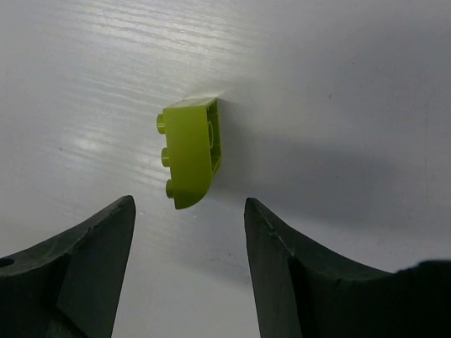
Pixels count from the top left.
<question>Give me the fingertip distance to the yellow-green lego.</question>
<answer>around 25 mm</answer>
